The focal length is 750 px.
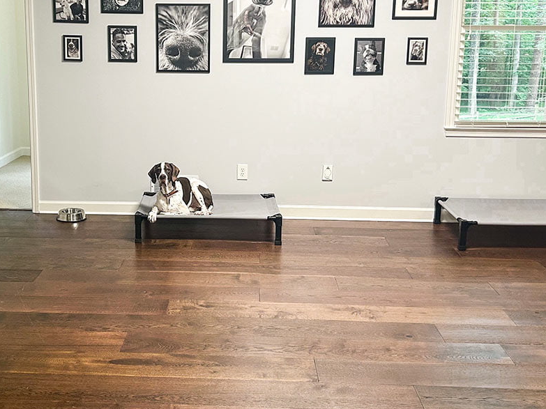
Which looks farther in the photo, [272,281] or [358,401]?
[272,281]

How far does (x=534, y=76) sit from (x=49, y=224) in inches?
154

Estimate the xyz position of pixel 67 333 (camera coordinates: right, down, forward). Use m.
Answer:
(-1.02, 0.65, 3.67)

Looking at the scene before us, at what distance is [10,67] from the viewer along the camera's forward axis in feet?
26.7

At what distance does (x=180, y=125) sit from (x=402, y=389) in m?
3.27

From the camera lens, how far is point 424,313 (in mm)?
4173

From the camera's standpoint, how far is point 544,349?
12.4 feet

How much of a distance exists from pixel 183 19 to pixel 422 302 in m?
2.88

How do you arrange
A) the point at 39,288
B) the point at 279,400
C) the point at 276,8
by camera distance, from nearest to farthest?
the point at 279,400 → the point at 39,288 → the point at 276,8

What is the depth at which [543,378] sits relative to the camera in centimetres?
345

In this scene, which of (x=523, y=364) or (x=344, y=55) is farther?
(x=344, y=55)

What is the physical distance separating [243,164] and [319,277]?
1621mm

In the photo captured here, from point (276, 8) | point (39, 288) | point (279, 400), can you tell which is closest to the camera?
point (279, 400)

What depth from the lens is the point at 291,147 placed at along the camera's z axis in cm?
599

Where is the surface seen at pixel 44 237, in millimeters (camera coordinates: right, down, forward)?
(-1669, 241, 5356)

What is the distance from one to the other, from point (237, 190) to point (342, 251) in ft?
3.90

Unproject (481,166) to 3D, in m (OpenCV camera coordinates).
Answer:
(1.62, -0.30, 6.07)

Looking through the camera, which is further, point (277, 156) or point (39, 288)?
point (277, 156)

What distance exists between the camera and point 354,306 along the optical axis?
421 cm

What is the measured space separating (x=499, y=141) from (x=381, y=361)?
3.06 m

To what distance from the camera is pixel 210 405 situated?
9.95 feet

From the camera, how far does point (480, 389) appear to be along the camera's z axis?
10.9ft

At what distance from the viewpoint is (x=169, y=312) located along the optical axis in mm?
4006
